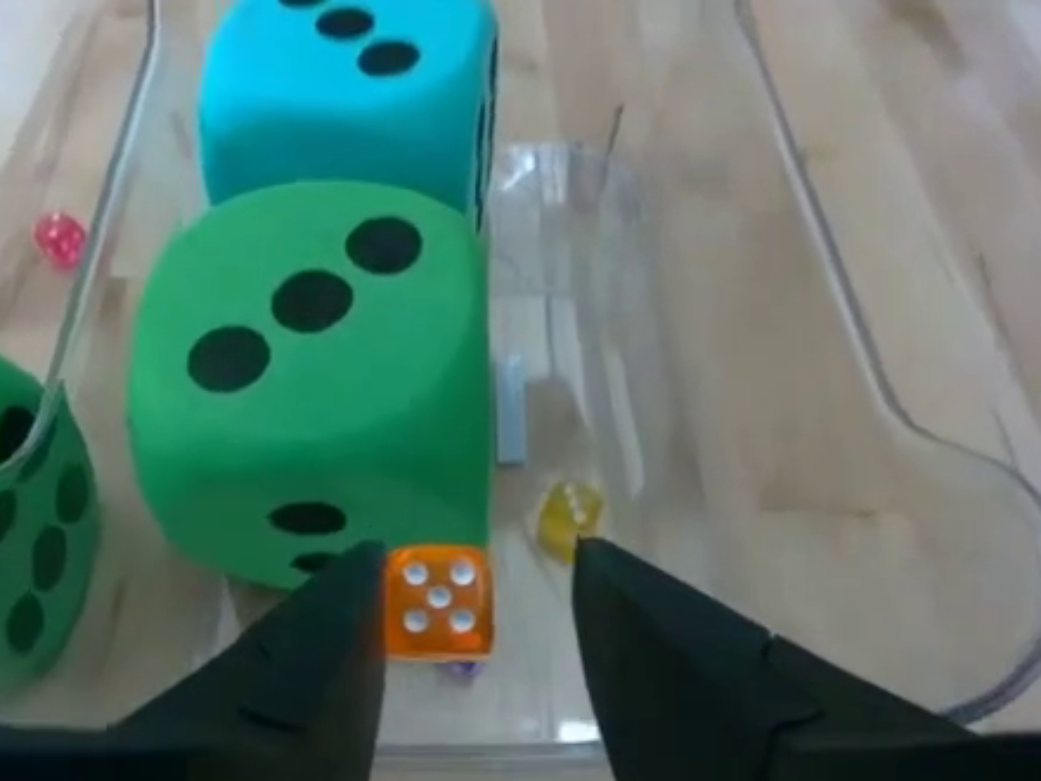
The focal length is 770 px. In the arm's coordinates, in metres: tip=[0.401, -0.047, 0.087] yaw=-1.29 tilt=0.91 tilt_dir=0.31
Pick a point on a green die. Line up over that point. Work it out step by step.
Green die: at (311, 422)
Where the gripper would land: (487, 566)
Offset right in the picture ≈ -0.031 m
Offset up in the picture ≈ 0.037 m
Picture right, in the arm's axes = (cos(yaw), sin(yaw)) = (cos(-1.29), sin(-1.29)) = (0.277, -0.961)
Picture up, in the arm's axes = (-sin(yaw), cos(yaw)) = (0.961, 0.277)
Move = offset right × picture right + offset up × picture up = -0.031 × (0.277, -0.961) + 0.037 × (0.961, 0.277) = (0.027, 0.040) m
Goal = tip + move = (0.401, -0.047) + (0.027, 0.040) = (0.428, -0.007) m
Distance to move = √(0.027² + 0.040²) = 0.048 m
Lined up to begin with (within 0.02 m)? 0.048 ≥ 0.02, so no
